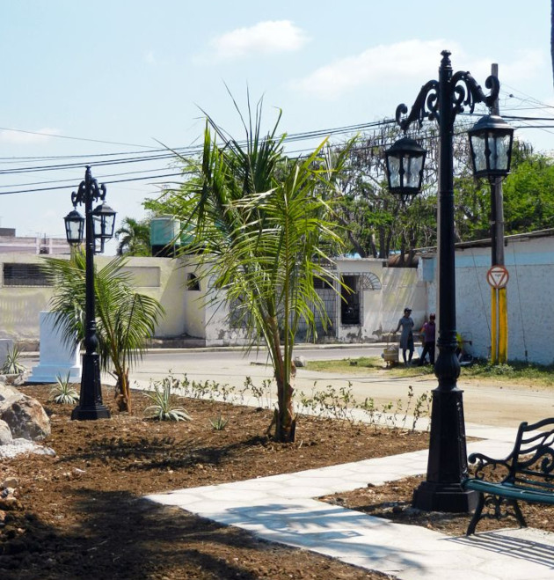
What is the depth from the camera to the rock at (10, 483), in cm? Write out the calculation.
Edge pixels: (0, 485), (17, 486)
Actual size parallel to the image plane ≈ 15.7 cm
Apparent size = √((17 − 0)² + (486 − 485)²) = 17 px
Focal length ≈ 890 px
Distance from the camera = focal length × actual size ÷ apparent size = 890 × 15.7 ÷ 17 = 821.9 cm
